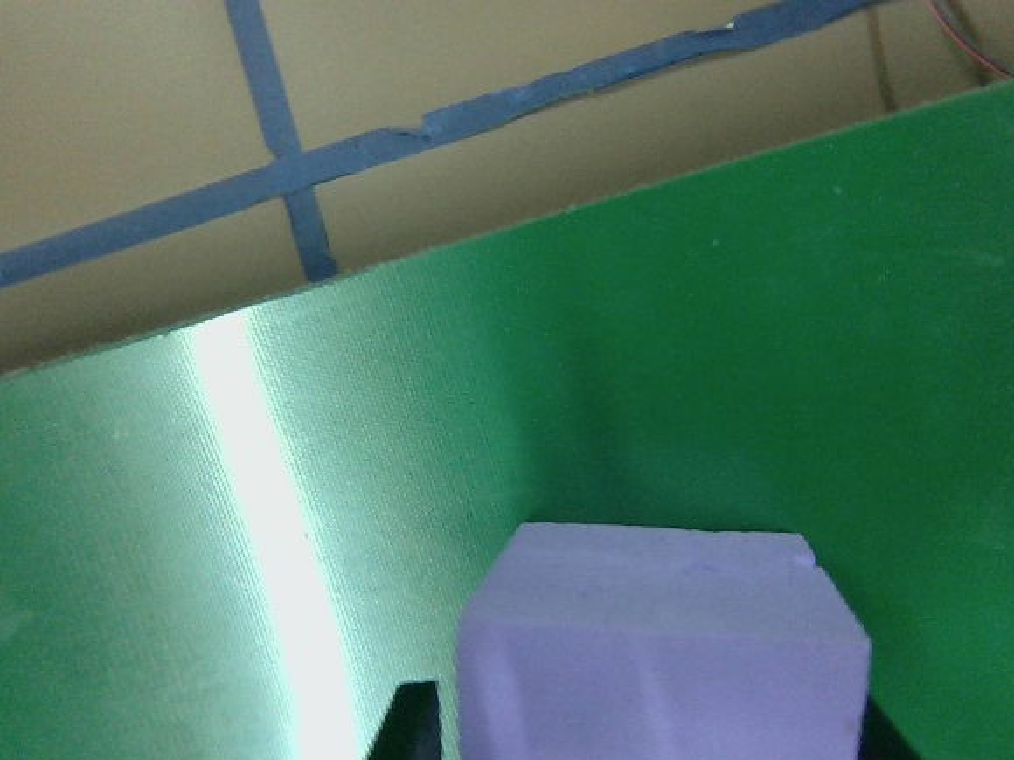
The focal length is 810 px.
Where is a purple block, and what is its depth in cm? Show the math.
Location: (661, 682)
Edge pixels: (458, 681), (866, 681)
Size in pixels = 866 − 458 = 408 px
Real size ≈ 6.3 cm
Distance = focal length × real size ÷ size in pixels = 810 × 6.3 ÷ 408 = 12.5 cm
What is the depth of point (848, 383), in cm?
16.2
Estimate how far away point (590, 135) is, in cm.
22.7
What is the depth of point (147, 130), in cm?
23.8
